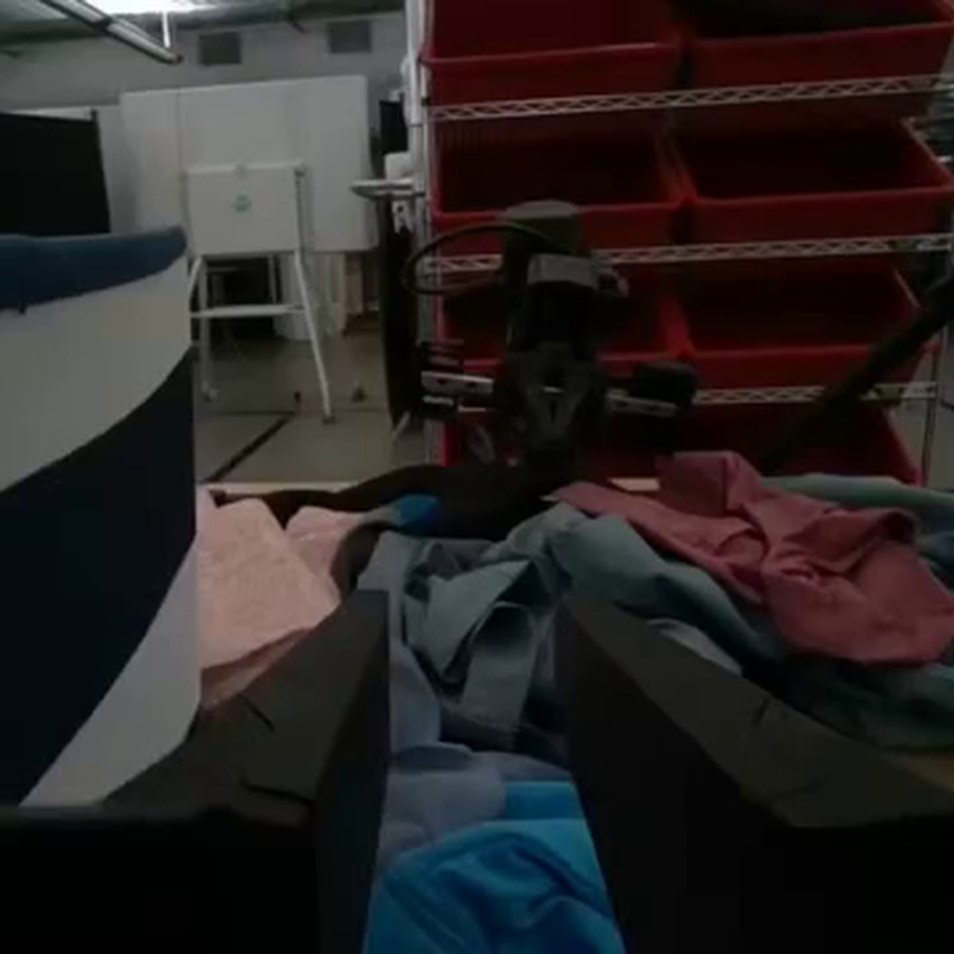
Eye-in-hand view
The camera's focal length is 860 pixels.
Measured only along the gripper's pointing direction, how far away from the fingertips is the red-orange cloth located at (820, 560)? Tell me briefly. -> Around 30.4 cm forward.
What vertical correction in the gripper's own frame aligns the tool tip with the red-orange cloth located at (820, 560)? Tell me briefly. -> It's 13.1 cm down in the gripper's frame.
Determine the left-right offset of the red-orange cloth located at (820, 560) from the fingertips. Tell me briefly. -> 20.2 cm to the right, roughly.
